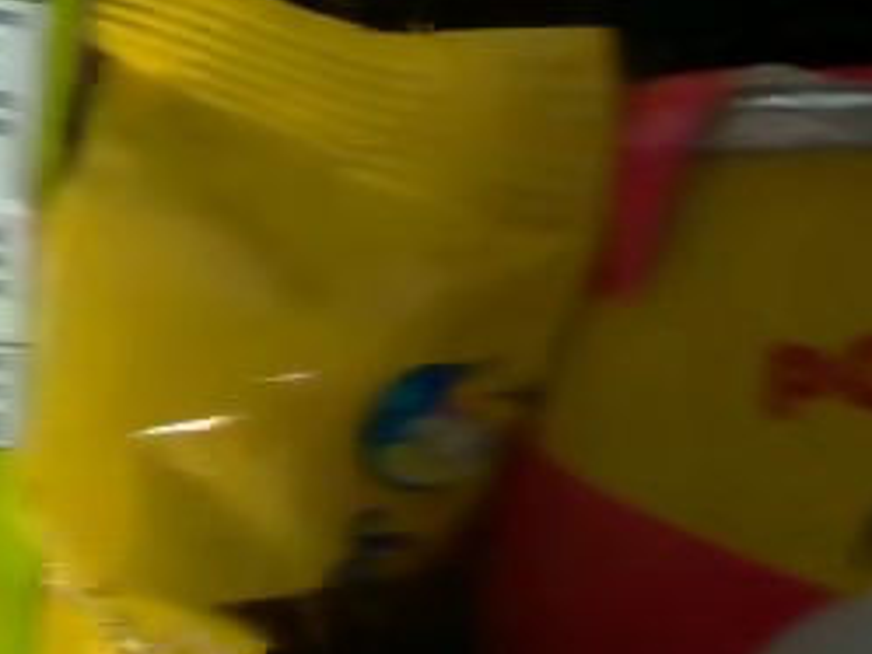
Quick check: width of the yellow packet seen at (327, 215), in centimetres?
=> About 4.0 cm
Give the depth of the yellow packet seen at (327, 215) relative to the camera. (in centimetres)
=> About 8.4 cm
